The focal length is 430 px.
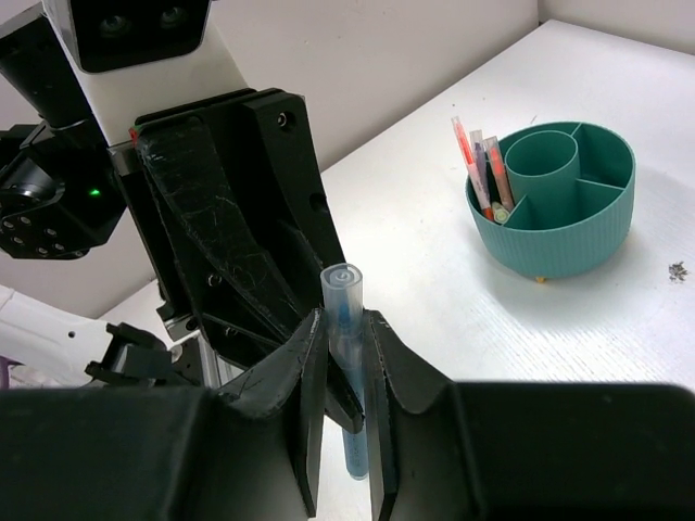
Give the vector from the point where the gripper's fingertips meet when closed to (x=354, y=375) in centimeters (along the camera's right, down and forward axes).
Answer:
(0.4, 2.1, 0.3)

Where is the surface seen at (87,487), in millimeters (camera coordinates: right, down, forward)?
(-18, 16, 29)

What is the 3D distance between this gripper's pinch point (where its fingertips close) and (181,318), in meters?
0.08

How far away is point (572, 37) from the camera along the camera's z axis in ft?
2.21

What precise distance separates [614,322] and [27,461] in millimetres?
447

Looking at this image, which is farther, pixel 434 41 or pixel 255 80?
pixel 434 41

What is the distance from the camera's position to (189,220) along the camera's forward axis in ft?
0.46

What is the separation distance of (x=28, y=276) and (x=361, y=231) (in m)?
0.55

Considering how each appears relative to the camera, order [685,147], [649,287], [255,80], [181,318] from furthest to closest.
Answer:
[255,80], [685,147], [649,287], [181,318]

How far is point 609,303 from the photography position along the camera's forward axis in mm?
398

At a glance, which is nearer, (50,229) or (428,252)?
(50,229)

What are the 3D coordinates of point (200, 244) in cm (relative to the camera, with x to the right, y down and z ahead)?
(-4.8, -0.5, 14.2)

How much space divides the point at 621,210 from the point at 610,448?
0.41 m

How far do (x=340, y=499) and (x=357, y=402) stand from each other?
299 millimetres

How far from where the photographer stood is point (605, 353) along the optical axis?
0.37m

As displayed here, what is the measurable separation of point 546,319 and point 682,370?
0.11 m

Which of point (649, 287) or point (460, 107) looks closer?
point (649, 287)

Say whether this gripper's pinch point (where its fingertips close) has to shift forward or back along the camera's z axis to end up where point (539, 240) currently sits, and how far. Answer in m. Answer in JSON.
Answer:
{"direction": "forward", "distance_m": 0.227}

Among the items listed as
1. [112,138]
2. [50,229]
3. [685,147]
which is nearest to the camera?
[112,138]

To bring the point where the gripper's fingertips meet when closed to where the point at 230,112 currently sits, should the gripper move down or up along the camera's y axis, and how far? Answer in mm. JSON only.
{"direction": "up", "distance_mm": 73}

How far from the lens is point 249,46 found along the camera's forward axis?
61.5cm

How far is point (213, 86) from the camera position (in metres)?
0.16

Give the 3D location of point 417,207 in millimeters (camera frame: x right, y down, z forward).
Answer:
(102, -70, 590)

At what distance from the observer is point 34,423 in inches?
1.28

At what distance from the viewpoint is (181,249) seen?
15.2cm

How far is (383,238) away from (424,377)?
1.649ft

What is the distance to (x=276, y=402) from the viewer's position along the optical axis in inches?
2.71
